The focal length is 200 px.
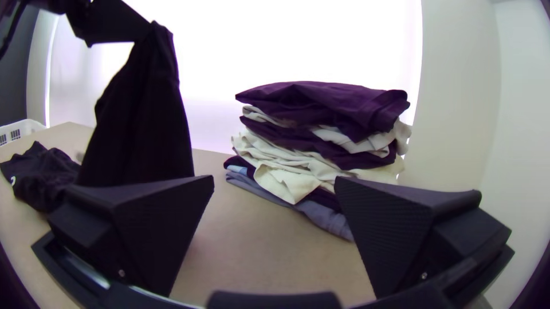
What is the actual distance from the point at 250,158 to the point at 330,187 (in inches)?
6.97

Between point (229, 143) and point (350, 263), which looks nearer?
point (350, 263)

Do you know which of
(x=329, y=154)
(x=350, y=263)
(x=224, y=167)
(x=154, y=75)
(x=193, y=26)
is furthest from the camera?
(x=193, y=26)

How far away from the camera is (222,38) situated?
1.789 feet

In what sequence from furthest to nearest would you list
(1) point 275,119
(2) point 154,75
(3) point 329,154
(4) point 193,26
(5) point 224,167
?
(4) point 193,26 > (5) point 224,167 > (1) point 275,119 > (3) point 329,154 > (2) point 154,75

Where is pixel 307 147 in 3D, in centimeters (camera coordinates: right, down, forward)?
(5.3, 2.7, 31.7)

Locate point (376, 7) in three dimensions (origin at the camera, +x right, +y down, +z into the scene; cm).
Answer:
(35.4, -43.6, 52.5)

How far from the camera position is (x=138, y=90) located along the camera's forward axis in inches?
5.05

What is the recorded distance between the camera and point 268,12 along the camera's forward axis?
0.531 metres

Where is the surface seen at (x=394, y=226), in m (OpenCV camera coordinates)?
(0.042, 0.033, 0.054)

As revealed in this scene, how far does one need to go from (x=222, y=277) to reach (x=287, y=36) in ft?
1.967

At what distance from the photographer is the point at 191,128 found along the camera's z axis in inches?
23.60

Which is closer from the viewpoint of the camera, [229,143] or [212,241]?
[212,241]

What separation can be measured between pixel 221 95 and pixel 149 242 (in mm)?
569

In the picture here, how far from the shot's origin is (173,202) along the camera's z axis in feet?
0.216

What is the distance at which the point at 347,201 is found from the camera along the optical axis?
92mm

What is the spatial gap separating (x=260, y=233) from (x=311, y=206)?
0.095 meters

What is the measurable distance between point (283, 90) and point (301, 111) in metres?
0.048

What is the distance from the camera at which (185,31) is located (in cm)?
53.4

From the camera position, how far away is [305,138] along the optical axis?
0.327 meters

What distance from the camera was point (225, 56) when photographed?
559 mm

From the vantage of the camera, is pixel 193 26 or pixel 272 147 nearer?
pixel 272 147

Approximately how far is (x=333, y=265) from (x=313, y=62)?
1.751ft
